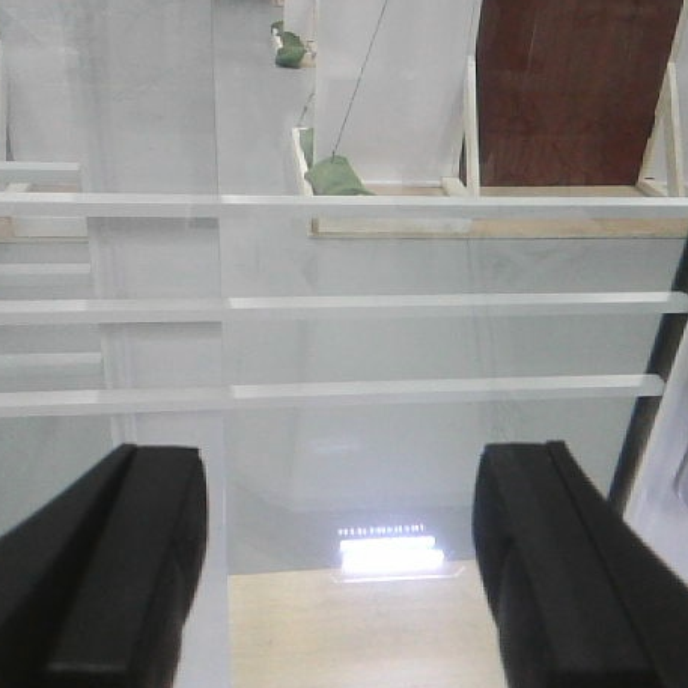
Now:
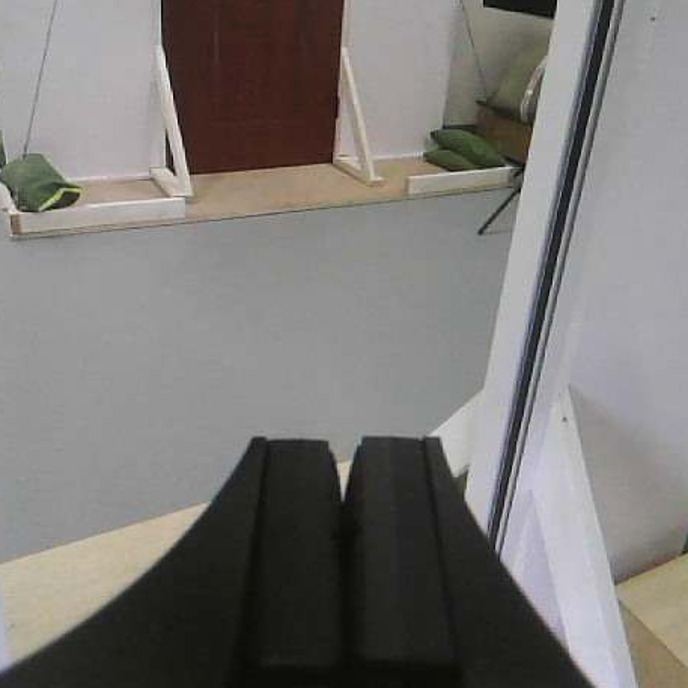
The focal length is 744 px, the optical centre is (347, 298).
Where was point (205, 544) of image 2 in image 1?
on the gripper
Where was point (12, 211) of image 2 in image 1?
[313, 211]
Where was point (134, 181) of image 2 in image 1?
[424, 188]
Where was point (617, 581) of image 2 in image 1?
out of view
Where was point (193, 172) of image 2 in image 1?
[484, 184]
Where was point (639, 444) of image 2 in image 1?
out of view
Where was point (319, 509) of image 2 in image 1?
on the gripper
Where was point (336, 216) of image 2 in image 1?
[634, 249]
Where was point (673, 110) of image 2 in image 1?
out of view
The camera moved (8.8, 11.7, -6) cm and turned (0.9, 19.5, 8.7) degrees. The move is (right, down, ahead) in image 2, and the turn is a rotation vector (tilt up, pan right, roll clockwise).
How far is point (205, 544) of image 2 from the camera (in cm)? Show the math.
Same point in image 1: it moves with the camera, so can't triangulate
Depth by eye ≈ 8.5 cm
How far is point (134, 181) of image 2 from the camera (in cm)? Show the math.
Same point in image 1: (424, 188)
Lens distortion: small
With the camera's turn undone = (424, 188) rotated by (-0.9, -19.5, -8.7) degrees = (151, 206)
Parallax in y = 206 - 181 = 25 px
Pixels from centre = 206 - 298 = -92 px
Depth = (focal length * move down - pixels from centre * move ahead) / parallax = (744 * 11.7 - (-92) * (-6)) / 25 = (8704.8 - 552) / 25 = 8152.8 / 25 = 326.1 cm
